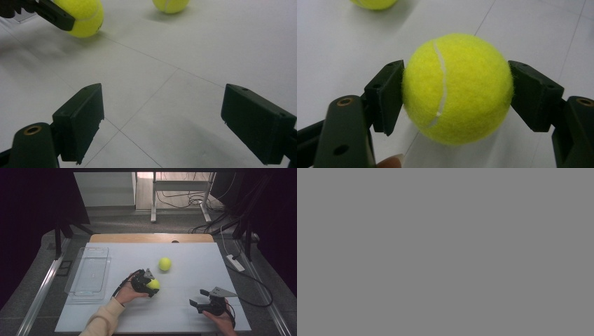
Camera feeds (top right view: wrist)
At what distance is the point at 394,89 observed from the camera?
0.089 m

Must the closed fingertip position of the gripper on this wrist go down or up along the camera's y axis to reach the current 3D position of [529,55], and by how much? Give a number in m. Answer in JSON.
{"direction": "up", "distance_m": 0.024}

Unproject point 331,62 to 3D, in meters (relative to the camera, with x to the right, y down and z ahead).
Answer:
(-0.111, -0.021, 0.146)

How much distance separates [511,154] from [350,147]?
0.384 ft

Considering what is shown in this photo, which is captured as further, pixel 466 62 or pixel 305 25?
pixel 305 25

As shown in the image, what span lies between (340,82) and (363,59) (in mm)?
29

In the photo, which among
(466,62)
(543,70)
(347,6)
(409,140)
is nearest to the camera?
(466,62)

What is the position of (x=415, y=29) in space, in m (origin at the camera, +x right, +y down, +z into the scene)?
(-0.031, -0.057, 0.159)

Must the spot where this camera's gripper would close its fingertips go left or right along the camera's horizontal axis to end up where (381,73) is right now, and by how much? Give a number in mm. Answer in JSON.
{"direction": "left", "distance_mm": 43}

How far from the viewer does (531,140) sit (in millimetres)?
126

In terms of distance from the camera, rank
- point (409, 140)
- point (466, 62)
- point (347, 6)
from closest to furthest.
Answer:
point (466, 62), point (409, 140), point (347, 6)

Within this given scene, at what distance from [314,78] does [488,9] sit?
190 mm

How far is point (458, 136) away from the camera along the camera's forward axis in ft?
0.269

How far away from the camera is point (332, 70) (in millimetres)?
143

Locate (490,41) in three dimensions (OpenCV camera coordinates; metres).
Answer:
(0.046, -0.044, 0.156)

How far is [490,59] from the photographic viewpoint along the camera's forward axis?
0.084 metres

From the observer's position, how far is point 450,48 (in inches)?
3.32

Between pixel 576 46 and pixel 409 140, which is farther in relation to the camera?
pixel 576 46

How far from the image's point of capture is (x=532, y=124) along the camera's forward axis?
0.274ft

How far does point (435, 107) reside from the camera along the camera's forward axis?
79 mm

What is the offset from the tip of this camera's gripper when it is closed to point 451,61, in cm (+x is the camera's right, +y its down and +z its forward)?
(-0.2, -0.7, -2.8)

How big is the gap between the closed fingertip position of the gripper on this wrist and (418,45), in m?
0.066

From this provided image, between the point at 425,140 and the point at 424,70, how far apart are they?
0.068 m

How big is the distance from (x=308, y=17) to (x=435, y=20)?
0.139m

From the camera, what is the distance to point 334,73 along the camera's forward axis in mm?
142

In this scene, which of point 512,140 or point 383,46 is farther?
point 383,46

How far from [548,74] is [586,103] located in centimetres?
8.6
